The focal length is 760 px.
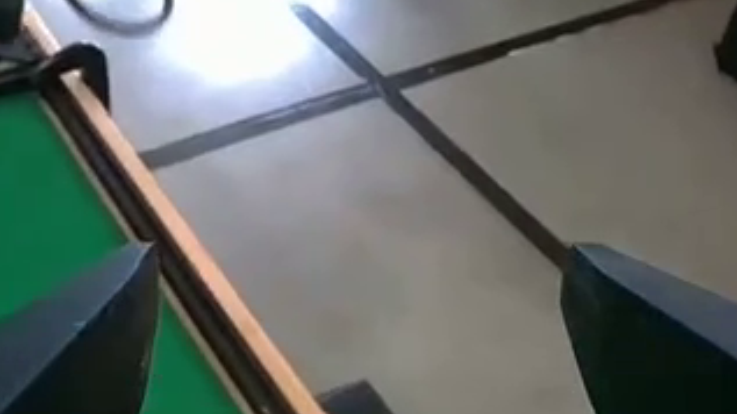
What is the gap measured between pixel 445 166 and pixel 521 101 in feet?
1.395

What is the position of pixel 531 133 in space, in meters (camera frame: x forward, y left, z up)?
(2.192, -0.458, 0.211)

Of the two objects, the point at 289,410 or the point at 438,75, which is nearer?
the point at 289,410

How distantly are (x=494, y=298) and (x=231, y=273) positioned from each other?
58.8cm

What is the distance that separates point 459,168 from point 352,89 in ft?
1.326

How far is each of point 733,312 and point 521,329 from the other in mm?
1660

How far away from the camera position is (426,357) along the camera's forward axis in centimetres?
160.3

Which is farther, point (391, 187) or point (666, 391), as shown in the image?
point (391, 187)

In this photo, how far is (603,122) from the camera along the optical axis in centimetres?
230.0

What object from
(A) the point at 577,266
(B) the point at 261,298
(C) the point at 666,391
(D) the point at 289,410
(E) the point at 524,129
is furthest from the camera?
(E) the point at 524,129

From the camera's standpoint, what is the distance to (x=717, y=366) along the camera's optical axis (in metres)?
0.078

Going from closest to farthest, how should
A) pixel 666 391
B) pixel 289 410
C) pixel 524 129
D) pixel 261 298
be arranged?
pixel 666 391, pixel 289 410, pixel 261 298, pixel 524 129

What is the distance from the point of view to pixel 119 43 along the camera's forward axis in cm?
215.7

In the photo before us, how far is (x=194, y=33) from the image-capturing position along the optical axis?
224.6 centimetres

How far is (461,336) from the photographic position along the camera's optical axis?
5.443 ft

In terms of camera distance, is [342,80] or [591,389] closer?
[591,389]

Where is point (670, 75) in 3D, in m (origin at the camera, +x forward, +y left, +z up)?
(2.544, -0.987, 0.435)

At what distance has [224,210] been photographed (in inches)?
69.83

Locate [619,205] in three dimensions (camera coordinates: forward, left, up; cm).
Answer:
(204.9, -65.4, 0.7)

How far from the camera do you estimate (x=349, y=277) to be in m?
1.707

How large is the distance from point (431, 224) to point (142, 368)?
70.20 inches

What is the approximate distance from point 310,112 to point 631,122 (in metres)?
0.974

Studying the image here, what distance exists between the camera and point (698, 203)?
6.937ft
